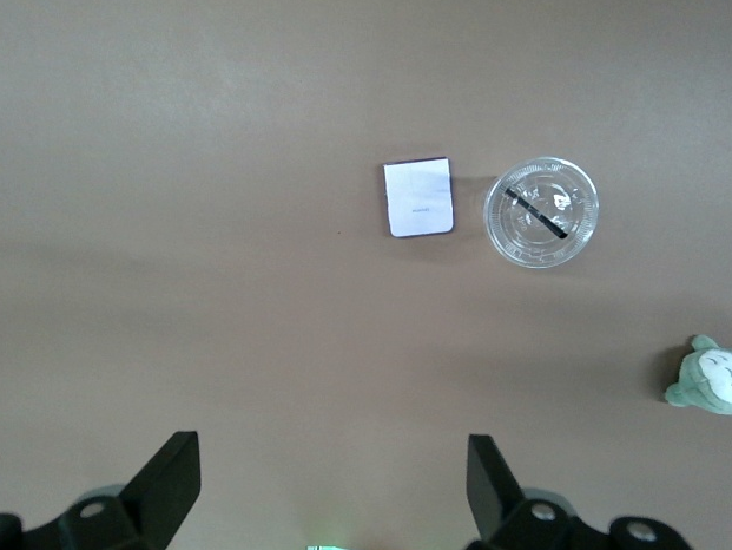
measured depth of the spot at (337, 490): 64.4 cm.
foreground pick, the spot at (446, 283) vs the spot at (510, 174): The spot at (510, 174).
sensor-to-spot at (452, 360) distance: 59.0 cm.
the spot at (452, 360) to the spot at (406, 89) dist: 33.6 cm.
the spot at (416, 305) distance to camera: 57.6 cm.
the spot at (573, 314) distance from viewpoint: 56.6 cm.
